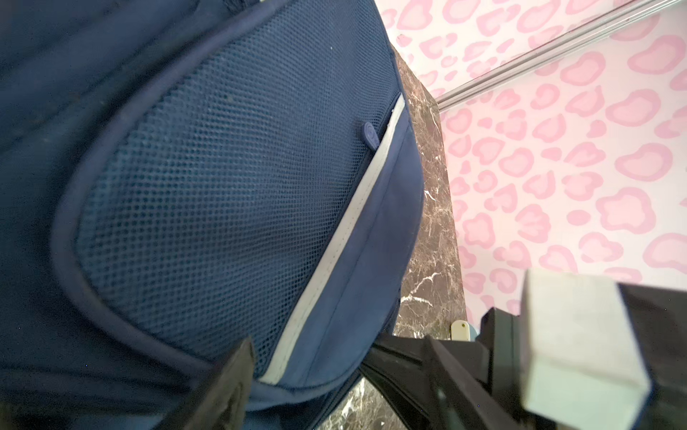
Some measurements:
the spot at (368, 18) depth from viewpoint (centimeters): 16.4
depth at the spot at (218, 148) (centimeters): 8.6
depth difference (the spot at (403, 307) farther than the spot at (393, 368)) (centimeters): 24.1
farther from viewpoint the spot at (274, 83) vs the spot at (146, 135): spot at (274, 83)
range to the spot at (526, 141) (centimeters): 61.6
